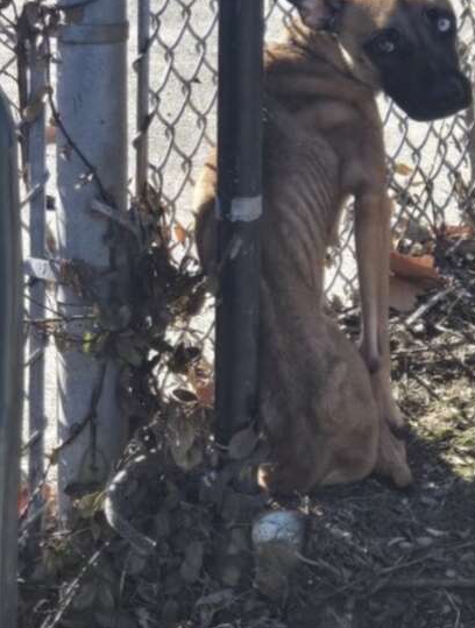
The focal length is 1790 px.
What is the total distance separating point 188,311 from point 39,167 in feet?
1.36

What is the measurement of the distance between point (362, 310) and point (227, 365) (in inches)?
20.5

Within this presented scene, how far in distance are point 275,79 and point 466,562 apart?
3.91ft

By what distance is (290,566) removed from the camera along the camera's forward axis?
11.5ft

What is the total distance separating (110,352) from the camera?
3.54m

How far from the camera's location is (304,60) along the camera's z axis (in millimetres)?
4081

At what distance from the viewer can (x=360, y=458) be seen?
3.77 metres

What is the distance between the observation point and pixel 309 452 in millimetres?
3718

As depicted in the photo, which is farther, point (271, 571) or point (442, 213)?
point (442, 213)

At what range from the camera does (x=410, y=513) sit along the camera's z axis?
378 cm

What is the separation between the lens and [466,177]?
5.11 m

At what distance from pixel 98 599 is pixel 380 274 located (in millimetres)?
1000

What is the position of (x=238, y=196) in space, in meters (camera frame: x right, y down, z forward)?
(0.00, -0.23, 3.48)

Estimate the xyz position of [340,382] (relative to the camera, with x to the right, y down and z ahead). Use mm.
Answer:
(216, 144, 3756)

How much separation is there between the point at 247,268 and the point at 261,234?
20 cm

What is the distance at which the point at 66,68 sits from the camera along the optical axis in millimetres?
3503

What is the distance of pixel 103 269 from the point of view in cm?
356

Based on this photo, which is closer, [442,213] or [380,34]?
[380,34]

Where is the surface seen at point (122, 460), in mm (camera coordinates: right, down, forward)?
(-232, 296, 3626)

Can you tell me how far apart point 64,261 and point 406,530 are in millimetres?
904

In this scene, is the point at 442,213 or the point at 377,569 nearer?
the point at 377,569
